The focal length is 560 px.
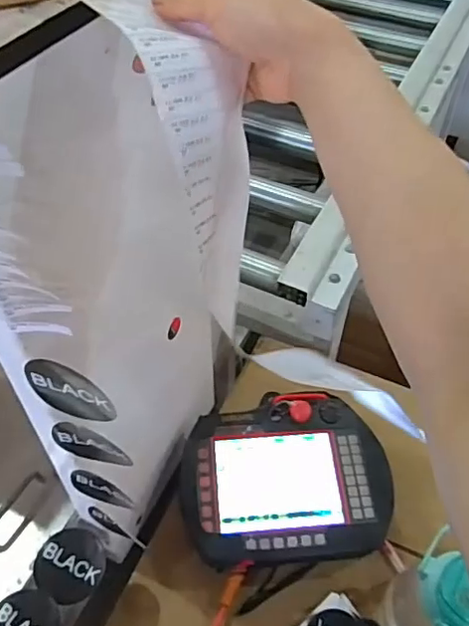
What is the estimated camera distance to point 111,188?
1.432 feet

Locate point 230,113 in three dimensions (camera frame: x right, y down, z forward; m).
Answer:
(-0.003, -0.127, 0.350)

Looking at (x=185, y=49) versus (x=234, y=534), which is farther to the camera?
(x=234, y=534)

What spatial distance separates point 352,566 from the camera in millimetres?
772

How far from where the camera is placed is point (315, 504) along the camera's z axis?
0.770m

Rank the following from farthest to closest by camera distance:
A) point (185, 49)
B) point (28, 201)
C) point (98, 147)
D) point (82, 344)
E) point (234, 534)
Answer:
1. point (234, 534)
2. point (82, 344)
3. point (98, 147)
4. point (28, 201)
5. point (185, 49)

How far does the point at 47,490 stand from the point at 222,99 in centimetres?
54.3

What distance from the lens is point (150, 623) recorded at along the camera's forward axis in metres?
0.731

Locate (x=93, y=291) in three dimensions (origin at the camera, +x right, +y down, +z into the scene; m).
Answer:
(-0.118, -0.019, 0.470)

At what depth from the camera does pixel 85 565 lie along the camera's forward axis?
65.7cm

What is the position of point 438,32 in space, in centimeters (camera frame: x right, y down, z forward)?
(57.4, -78.8, 152.9)

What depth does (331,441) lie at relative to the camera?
0.802 metres

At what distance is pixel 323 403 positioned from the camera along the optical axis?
82.6cm

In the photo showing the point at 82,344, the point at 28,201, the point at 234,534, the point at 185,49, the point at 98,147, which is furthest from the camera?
the point at 234,534

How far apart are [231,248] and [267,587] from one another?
537 millimetres

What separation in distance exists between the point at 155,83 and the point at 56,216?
0.143 m

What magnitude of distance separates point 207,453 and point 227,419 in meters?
0.058

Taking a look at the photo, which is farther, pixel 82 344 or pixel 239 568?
pixel 239 568

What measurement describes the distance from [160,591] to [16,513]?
0.222m

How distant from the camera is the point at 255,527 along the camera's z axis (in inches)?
29.20

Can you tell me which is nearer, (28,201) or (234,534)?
(28,201)

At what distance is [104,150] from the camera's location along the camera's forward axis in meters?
0.416

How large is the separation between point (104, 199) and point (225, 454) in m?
0.464
